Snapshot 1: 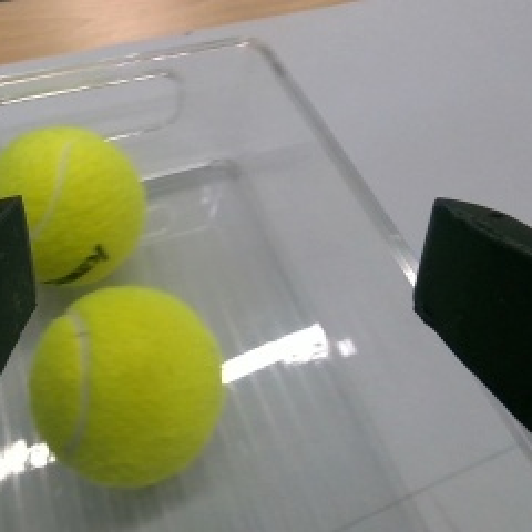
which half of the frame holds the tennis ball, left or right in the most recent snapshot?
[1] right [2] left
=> [2] left
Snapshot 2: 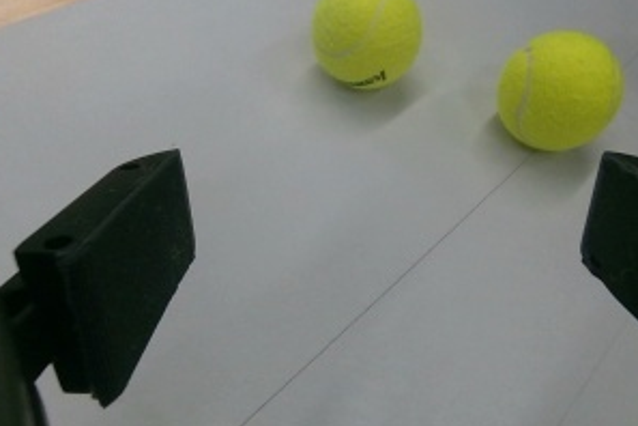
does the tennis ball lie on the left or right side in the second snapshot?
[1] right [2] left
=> [1] right
